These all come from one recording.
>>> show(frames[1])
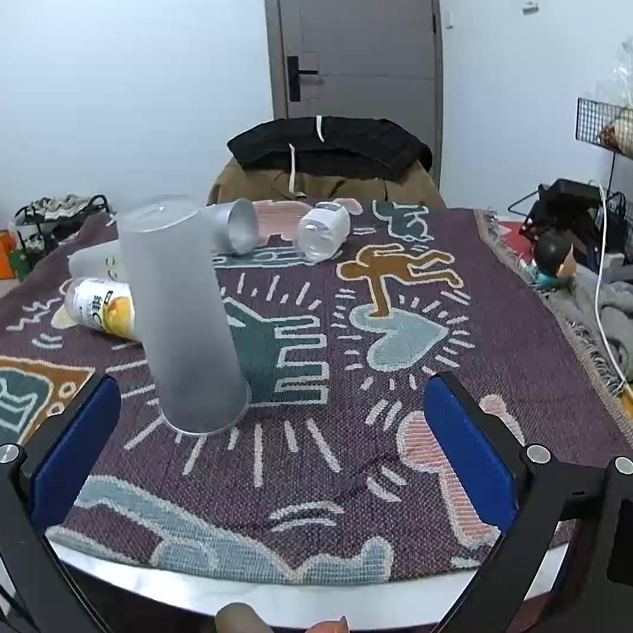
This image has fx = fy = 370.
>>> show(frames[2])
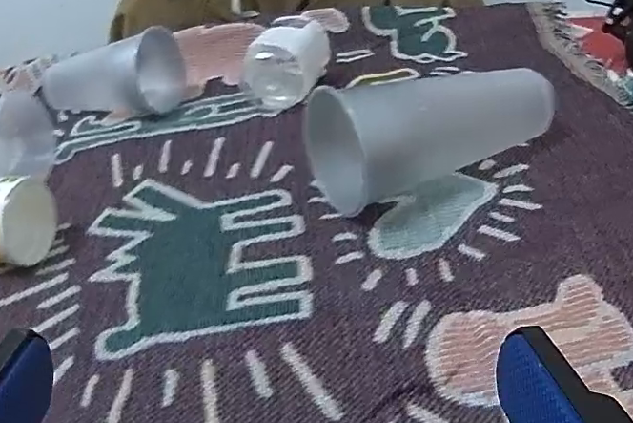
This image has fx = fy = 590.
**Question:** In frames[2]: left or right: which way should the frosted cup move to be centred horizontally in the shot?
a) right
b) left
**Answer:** b) left

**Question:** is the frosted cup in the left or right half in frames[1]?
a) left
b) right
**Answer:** a) left

